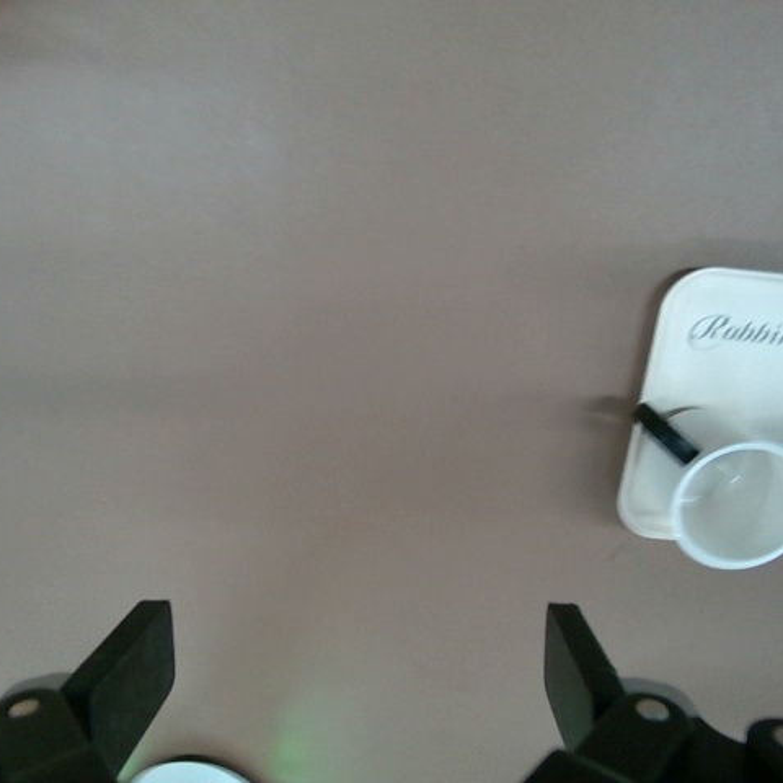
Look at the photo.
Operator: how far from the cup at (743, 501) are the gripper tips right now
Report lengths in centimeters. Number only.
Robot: 43.6
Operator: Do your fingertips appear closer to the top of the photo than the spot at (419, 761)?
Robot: yes
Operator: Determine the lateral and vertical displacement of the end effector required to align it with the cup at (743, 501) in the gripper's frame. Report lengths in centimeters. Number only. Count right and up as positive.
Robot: [28.2, -4.8]
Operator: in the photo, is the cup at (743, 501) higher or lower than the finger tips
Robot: higher
